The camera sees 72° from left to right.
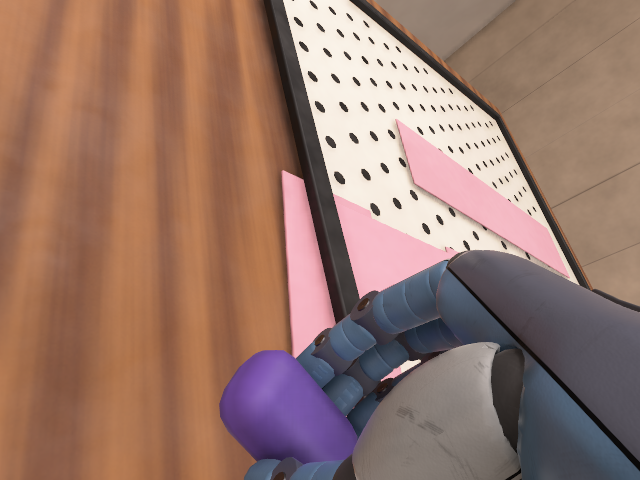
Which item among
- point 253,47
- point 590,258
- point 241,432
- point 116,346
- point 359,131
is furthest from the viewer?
point 590,258

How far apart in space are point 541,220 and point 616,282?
140.7 centimetres

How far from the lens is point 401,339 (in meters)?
0.153

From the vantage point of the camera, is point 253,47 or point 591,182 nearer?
point 253,47

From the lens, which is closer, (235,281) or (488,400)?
(488,400)

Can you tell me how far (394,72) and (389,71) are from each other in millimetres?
21

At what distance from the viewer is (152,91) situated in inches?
13.85

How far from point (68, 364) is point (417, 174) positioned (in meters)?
0.506

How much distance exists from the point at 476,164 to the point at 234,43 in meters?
0.571

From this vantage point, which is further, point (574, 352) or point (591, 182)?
point (591, 182)

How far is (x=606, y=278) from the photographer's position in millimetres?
2119

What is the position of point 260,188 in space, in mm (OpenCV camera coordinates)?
(-53, -46, 387)

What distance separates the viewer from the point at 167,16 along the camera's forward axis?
413 millimetres

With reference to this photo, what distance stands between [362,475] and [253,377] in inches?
2.10

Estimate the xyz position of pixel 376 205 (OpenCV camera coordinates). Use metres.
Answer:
(0.065, -0.040, 0.505)

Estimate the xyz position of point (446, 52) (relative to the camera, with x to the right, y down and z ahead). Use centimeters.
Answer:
(87.4, -129.6, 301.9)

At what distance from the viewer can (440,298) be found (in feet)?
0.351

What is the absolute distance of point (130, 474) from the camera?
215 millimetres

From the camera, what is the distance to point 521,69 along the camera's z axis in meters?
2.643

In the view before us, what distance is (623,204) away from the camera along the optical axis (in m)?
2.126

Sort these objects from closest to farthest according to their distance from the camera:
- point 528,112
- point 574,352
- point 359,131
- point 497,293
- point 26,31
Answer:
point 574,352, point 497,293, point 26,31, point 359,131, point 528,112

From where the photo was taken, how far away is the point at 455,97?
3.349ft

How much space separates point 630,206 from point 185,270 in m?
2.413
